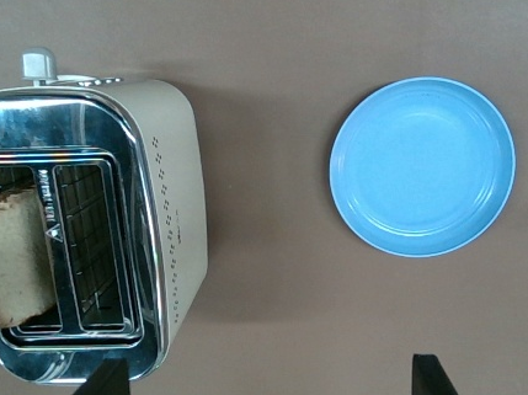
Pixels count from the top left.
1. Give the lateral move that would center the gripper on the toaster. [centimeters] Tell me briefly.
Roughly 13.5 cm to the left.
2. fingers to the blue plate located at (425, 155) how far
[centimeters] Tell me briefly.
39.9 cm, roughly.
3. How far vertically does the toaster sit from the gripper's forward line, in the gripper's own frame (centimeters)? Tell me briefly.
Looks like 7.3 cm up.
4. Teleop check — nudging the hand 9 cm forward, would it still be short of the toaster? Write 1 for yes and 0 for no.
1
